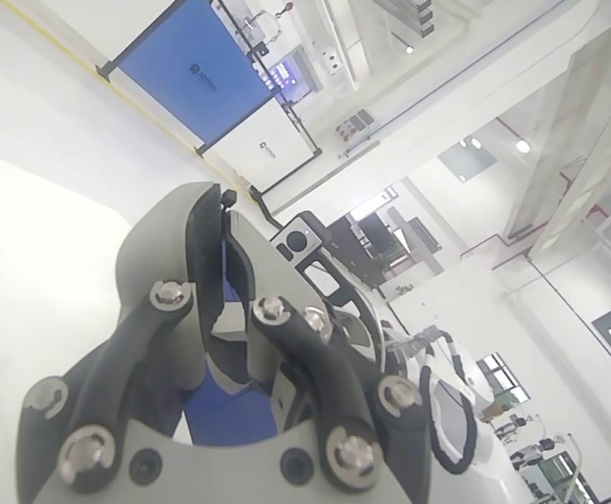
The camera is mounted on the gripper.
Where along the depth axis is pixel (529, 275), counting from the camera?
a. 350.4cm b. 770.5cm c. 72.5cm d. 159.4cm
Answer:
b. 770.5cm
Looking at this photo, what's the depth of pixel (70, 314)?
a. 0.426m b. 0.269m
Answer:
a. 0.426m
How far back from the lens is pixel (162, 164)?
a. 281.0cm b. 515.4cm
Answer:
a. 281.0cm
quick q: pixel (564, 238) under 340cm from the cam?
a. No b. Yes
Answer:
a. No
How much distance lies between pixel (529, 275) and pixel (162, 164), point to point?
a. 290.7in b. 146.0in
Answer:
a. 290.7in
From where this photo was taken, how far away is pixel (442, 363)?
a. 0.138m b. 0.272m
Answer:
b. 0.272m
